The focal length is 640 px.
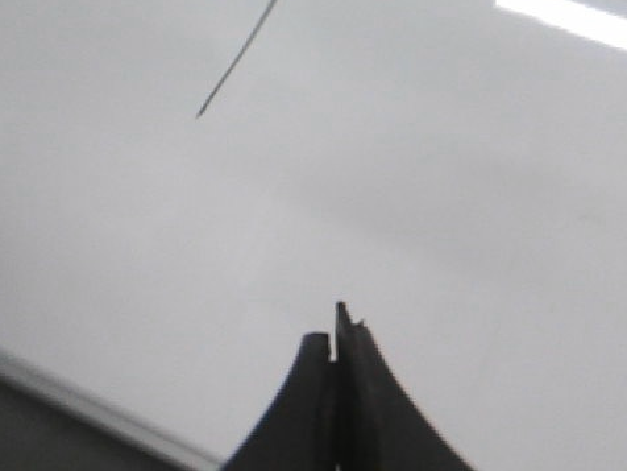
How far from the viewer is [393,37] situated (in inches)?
15.46

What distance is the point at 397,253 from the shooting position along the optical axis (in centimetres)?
39.0

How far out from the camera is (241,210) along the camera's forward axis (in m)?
0.426

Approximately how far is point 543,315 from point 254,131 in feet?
0.692

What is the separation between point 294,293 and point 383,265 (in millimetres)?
62

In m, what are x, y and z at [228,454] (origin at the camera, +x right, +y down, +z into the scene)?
(-0.053, 0.138, 0.420)

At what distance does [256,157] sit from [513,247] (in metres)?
0.170

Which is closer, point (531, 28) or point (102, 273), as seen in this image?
point (531, 28)

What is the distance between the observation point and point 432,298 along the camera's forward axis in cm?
39.0

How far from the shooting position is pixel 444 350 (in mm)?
391

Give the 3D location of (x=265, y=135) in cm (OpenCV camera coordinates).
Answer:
(-3.1, -6.5, 41.5)

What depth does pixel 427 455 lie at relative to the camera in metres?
0.076

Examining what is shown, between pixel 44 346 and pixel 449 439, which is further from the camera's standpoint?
pixel 44 346

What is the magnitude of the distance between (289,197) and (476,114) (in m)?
0.127

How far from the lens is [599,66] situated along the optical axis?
0.362 metres

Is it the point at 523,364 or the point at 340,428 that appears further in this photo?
the point at 523,364

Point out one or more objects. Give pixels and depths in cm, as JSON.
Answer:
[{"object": "board", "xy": [503, 231], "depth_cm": 37.8}]

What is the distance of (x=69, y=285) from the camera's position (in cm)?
45.5
